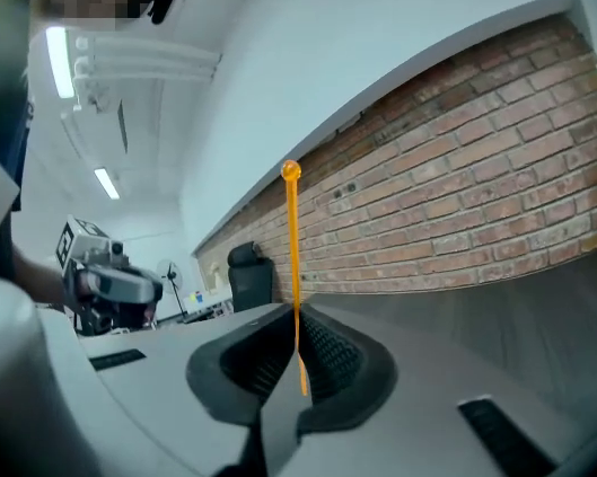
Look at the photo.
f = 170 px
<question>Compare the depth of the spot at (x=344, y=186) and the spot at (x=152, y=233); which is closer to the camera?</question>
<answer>the spot at (x=344, y=186)</answer>
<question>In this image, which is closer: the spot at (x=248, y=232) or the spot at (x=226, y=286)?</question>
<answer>the spot at (x=248, y=232)</answer>
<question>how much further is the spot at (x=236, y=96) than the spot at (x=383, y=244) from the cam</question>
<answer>29.5 cm</answer>
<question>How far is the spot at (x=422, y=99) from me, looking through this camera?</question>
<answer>36.1 cm</answer>
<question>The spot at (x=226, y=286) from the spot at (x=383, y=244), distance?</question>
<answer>172.1 cm</answer>
